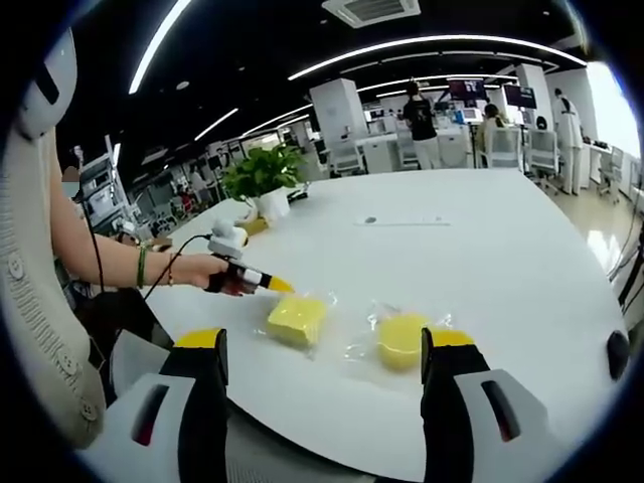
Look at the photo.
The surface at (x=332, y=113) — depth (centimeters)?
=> 495.9 cm.
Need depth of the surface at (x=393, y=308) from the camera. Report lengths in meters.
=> 0.342 m.
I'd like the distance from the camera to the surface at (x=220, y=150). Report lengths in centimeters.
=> 515.8 cm.
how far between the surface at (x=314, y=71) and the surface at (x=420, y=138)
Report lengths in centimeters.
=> 351.1 cm.
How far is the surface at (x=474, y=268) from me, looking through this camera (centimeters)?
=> 34.8 cm.
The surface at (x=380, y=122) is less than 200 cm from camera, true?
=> Nope.
